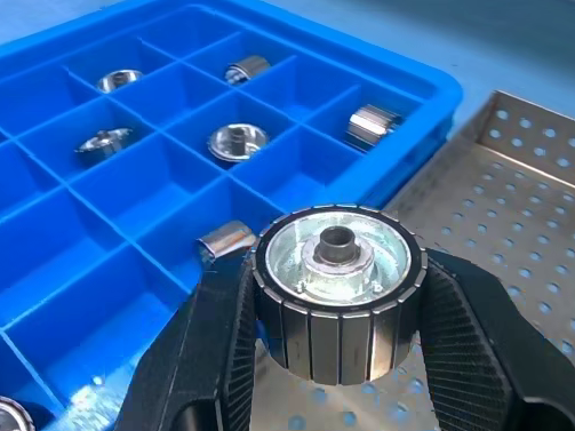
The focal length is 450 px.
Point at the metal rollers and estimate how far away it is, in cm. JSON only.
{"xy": [336, 290], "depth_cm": 8.3}
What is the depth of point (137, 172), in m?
0.25
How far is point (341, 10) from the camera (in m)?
0.46
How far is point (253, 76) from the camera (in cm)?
29.3
